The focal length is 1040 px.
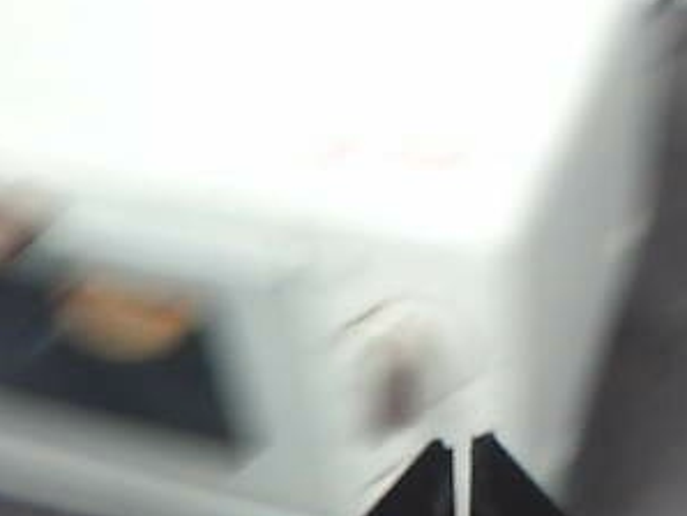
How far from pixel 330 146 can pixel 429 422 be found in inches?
3.58

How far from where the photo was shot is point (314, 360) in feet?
1.062

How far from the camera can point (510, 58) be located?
316 millimetres

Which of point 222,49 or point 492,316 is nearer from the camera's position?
point 492,316

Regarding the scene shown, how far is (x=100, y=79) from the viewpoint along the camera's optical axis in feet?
1.113

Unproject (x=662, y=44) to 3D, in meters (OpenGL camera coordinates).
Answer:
(0.207, 0.139, -0.656)

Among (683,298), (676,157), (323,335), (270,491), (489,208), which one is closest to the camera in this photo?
(489,208)

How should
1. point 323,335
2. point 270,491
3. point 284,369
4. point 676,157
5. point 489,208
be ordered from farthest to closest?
point 676,157 → point 270,491 → point 284,369 → point 323,335 → point 489,208

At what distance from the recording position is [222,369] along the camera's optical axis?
351mm

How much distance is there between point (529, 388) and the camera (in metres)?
0.322

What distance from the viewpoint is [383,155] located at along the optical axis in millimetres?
292

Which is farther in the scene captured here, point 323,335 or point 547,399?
point 547,399

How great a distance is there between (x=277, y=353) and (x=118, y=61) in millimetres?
108

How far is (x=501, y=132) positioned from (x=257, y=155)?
70 millimetres

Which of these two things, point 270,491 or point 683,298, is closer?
point 270,491

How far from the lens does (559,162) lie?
292mm

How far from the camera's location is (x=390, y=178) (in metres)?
0.284

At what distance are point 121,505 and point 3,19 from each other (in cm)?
21.3

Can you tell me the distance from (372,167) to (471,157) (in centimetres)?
2.8

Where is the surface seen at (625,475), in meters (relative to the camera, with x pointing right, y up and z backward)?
(0.120, -0.093, -0.436)

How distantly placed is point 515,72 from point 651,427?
0.690ft

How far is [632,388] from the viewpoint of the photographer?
468mm

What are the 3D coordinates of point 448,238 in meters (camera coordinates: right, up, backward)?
(0.027, 0.005, -0.265)
